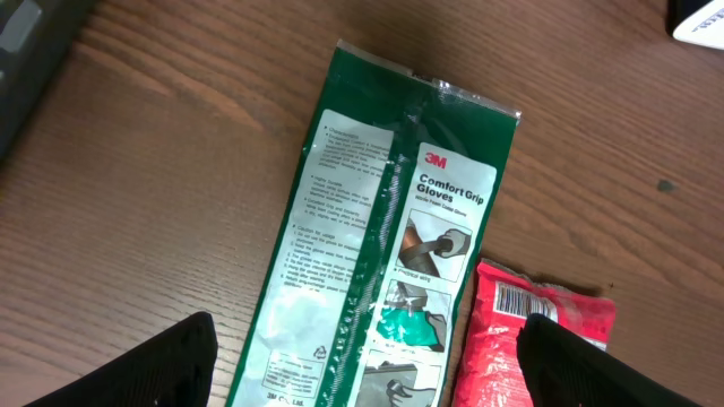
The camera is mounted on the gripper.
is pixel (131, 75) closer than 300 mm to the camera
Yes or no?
Yes.

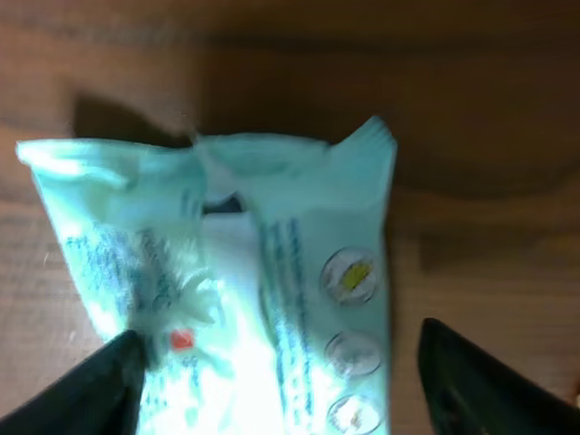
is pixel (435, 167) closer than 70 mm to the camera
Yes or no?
No.

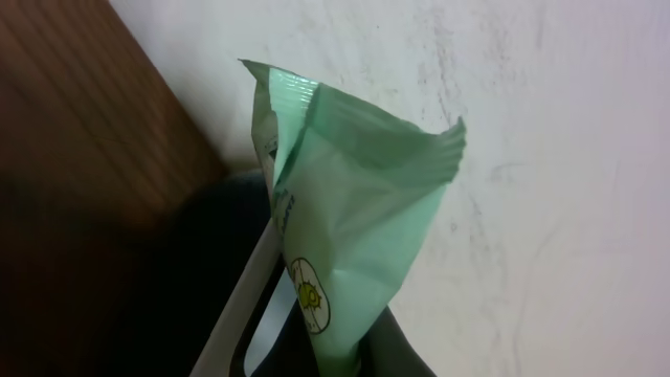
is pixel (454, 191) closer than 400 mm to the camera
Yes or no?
Yes.

